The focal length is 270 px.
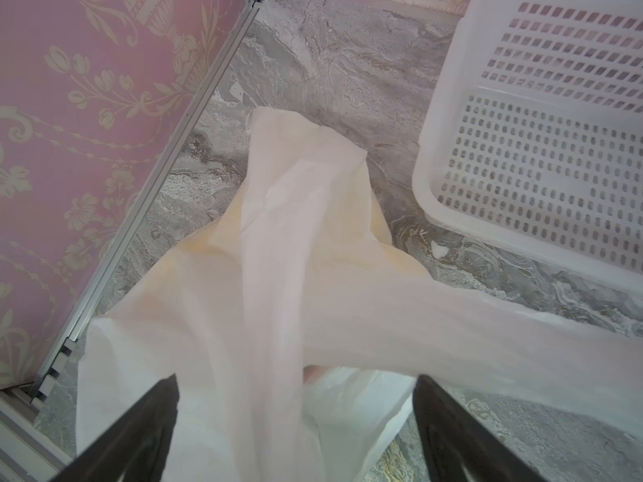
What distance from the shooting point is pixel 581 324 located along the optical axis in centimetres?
31.5

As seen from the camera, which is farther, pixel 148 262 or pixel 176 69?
pixel 176 69

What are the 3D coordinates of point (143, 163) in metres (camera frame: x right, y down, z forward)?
(-0.290, -0.118, 0.411)

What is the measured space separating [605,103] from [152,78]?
0.584 meters

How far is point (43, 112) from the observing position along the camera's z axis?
0.869ft

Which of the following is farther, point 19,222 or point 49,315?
point 49,315

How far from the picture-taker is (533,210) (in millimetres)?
344

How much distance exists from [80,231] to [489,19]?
1.856ft

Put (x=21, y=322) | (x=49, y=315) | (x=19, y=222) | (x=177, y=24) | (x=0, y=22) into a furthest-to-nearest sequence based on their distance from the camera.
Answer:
(x=177, y=24), (x=49, y=315), (x=21, y=322), (x=19, y=222), (x=0, y=22)

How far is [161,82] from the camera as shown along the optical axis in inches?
15.33

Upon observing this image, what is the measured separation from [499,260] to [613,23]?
0.789 feet

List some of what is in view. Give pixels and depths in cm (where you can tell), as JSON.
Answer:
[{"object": "white perforated basket", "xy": [426, 167], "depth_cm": 25.3}, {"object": "bag", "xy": [288, 250]}]

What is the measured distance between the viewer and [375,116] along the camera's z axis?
385mm

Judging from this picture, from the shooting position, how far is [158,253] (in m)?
0.350

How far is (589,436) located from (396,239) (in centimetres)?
25.1

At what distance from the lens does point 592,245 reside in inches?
13.13

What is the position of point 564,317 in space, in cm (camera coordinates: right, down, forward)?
(25.8, 7.6, 32.0)

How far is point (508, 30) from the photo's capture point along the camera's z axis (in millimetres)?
318
